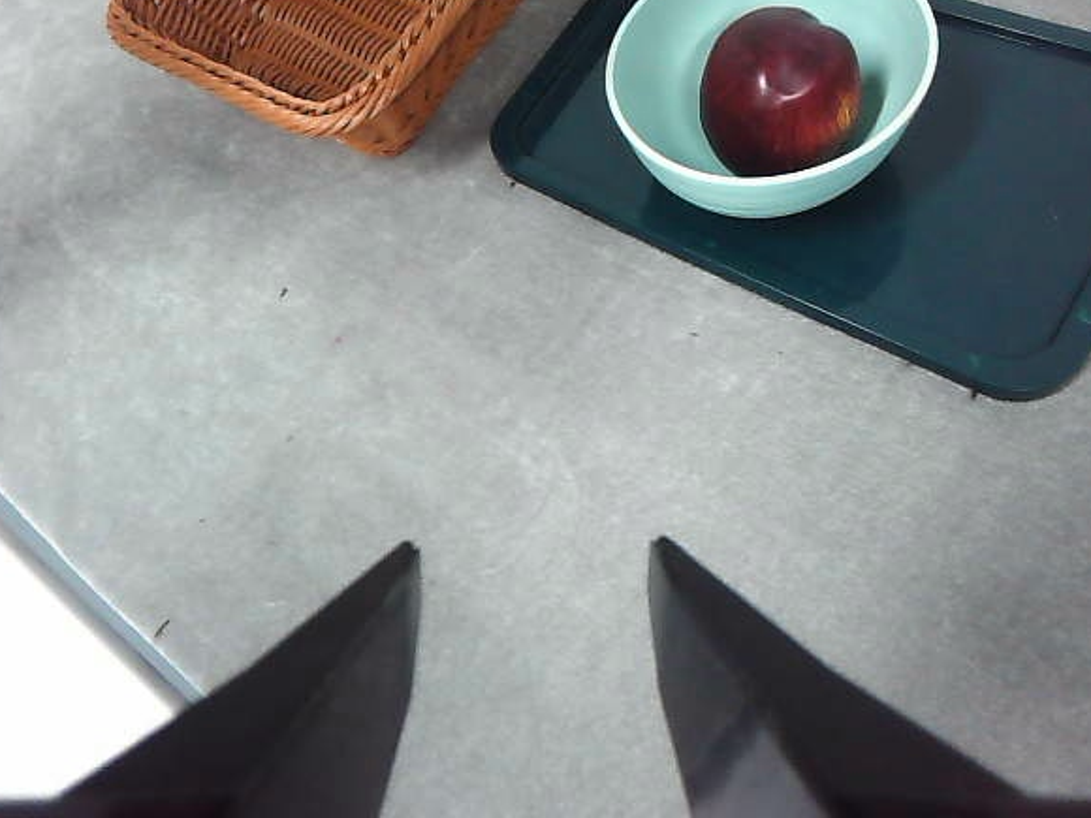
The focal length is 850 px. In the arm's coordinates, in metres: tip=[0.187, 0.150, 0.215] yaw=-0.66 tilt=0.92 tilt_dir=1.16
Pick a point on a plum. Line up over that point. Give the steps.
Plum: pixel (781, 87)
Going straight down, the gripper lands at: (701, 722)
Error right in the image ~ 0.056 m
Error up in the image ~ 0.208 m
Image right, in the arm's axes = (cos(yaw), sin(yaw)) = (cos(-0.66), sin(-0.66)) = (0.790, -0.613)
Image up, in the arm's axes = (-sin(yaw), cos(yaw)) = (0.613, 0.790)
Move = error right * image right + error up * image up = 0.056 * (0.790, -0.613) + 0.208 * (0.613, 0.790) = (0.172, 0.130) m
New position = tip + move = (0.187, 0.150) + (0.172, 0.130) = (0.359, 0.280) m
Length of the move = sqrt(0.172**2 + 0.130**2) = 0.216 m
Lined up to begin with (within 0.02 m)? 0.216 >= 0.02, so no
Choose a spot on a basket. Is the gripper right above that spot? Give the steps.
Basket: pixel (290, 27)
Going straight down, the gripper lands at: (701, 722)
Error right in the image ~ -0.189 m
Error up in the image ~ 0.359 m
Image right, in the arm's axes = (cos(yaw), sin(yaw)) = (cos(-0.66), sin(-0.66)) = (0.790, -0.613)
Image up, in the arm's axes = (-sin(yaw), cos(yaw)) = (0.613, 0.790)
Move = error right * image right + error up * image up = -0.189 * (0.790, -0.613) + 0.359 * (0.613, 0.790) = (0.071, 0.399) m
New position = tip + move = (0.187, 0.150) + (0.071, 0.399) = (0.258, 0.549) m
Length of the move = sqrt(0.071**2 + 0.399**2) = 0.405 m
Lined up (within 0.02 m)? 0.405 >= 0.02, so no
